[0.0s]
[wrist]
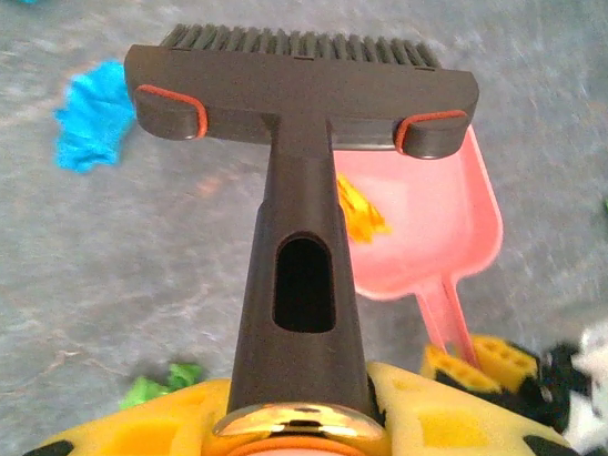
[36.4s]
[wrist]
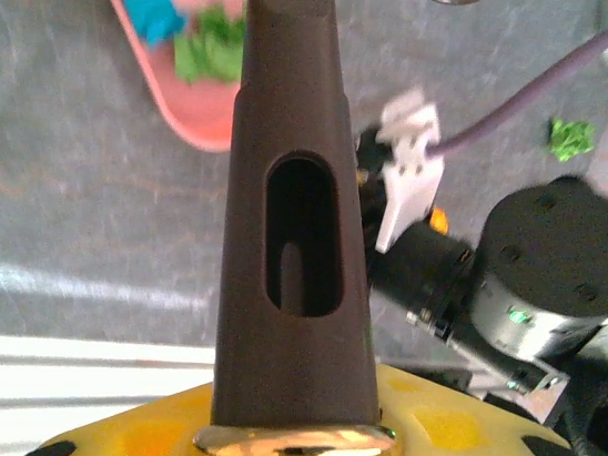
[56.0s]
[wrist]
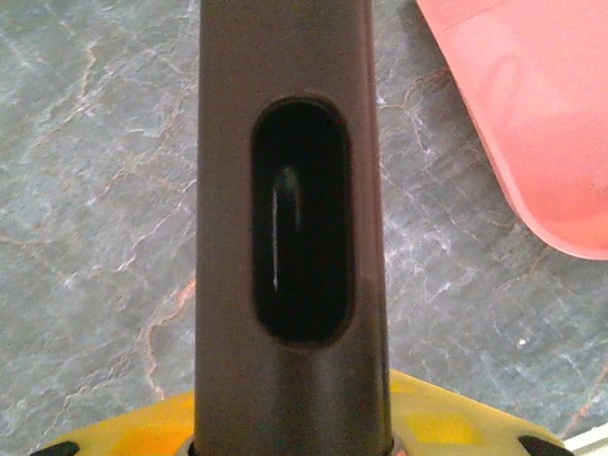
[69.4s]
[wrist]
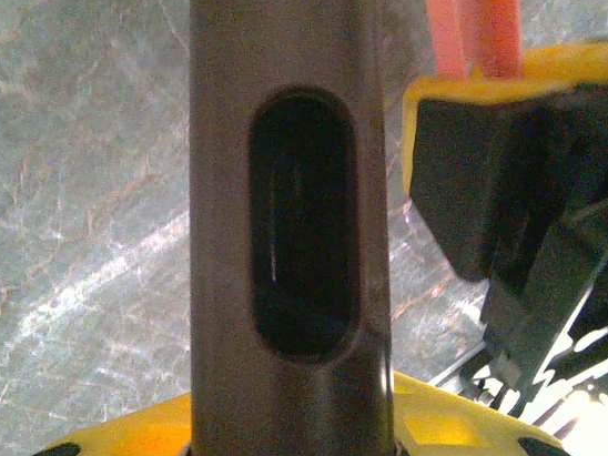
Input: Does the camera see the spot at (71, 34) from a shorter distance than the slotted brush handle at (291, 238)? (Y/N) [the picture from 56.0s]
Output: N
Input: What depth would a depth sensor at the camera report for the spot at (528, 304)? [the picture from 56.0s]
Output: about 8.8 inches
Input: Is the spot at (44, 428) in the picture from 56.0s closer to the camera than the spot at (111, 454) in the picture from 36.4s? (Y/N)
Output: N
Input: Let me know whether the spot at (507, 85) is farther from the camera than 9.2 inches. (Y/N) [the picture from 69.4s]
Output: N
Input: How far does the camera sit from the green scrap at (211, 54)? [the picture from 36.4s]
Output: about 10.5 inches
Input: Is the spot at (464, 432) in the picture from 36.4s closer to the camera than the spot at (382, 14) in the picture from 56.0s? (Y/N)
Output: Y
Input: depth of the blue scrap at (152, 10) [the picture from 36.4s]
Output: about 9.7 inches
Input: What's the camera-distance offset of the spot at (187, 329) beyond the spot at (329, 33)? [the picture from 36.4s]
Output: about 9.5 inches
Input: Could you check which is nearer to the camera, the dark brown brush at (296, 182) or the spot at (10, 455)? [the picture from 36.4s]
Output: the dark brown brush at (296, 182)
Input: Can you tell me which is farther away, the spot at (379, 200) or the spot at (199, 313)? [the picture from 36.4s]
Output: the spot at (199, 313)
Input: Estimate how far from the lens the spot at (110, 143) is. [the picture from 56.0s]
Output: about 7.0 inches
